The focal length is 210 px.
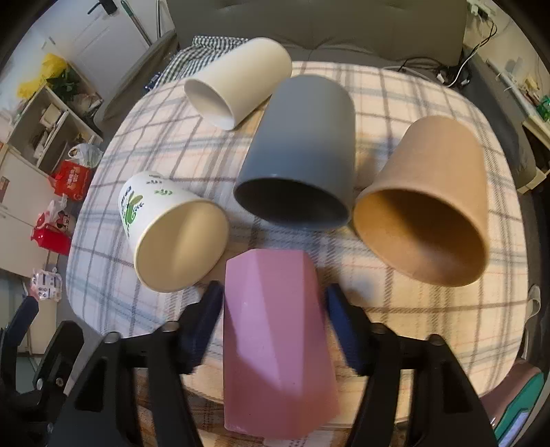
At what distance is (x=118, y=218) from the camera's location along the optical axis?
0.636 feet

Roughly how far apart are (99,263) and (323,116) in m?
0.27

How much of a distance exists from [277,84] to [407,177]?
174mm

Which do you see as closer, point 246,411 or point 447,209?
point 246,411

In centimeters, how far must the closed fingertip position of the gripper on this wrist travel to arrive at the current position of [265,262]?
3.6

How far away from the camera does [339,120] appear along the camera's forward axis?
0.11 meters

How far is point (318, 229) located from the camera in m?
0.15

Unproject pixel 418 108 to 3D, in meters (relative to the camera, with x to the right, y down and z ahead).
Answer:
(0.171, -0.146, 0.176)

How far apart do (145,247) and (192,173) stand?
0.11 metres

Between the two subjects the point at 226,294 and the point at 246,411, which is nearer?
the point at 246,411

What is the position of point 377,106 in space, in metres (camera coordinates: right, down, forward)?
(0.112, -0.137, 0.184)

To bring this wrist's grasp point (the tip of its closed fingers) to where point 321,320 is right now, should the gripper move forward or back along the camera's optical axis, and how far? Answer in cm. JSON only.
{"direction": "back", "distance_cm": 3.3}

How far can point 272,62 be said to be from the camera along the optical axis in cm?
15.9

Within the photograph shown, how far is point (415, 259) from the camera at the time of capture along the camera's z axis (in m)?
0.13

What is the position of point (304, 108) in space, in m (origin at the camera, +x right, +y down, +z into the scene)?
(0.018, -0.073, 0.110)

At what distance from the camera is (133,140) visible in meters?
0.23

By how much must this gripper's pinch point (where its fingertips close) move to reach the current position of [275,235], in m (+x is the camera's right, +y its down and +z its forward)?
(0.000, -0.033, 0.029)

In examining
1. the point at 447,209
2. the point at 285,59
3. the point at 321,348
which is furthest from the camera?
the point at 285,59

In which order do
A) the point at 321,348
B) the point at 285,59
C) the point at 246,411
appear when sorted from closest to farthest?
1. the point at 246,411
2. the point at 321,348
3. the point at 285,59

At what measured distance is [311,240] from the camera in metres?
0.15

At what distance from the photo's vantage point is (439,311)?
118 millimetres

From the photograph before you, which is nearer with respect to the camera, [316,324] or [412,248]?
[316,324]

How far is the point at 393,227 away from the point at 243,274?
0.11 meters

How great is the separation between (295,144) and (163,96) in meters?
0.30

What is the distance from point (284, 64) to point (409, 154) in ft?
0.54

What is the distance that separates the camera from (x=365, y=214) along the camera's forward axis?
125mm

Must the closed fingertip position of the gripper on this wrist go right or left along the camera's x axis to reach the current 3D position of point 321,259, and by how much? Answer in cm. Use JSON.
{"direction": "right", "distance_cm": 3.2}
